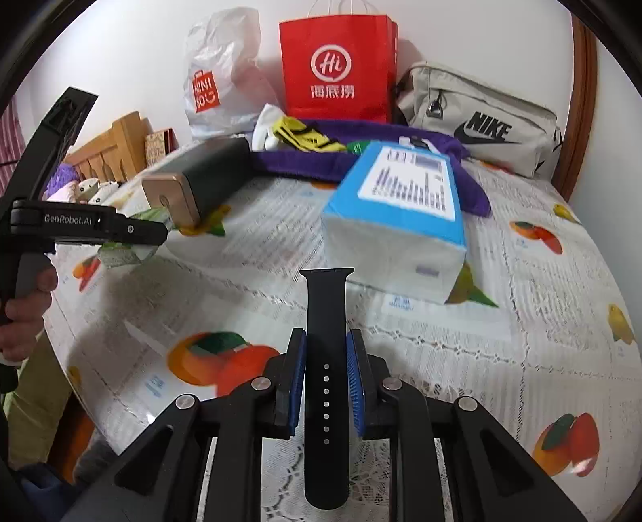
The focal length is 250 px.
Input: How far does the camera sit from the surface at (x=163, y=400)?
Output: 11 centimetres
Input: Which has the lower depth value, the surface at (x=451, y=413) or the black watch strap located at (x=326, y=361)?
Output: The surface at (x=451, y=413)
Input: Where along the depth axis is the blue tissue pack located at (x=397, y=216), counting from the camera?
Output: 14 centimetres
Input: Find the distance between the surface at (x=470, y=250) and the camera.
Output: 20 centimetres
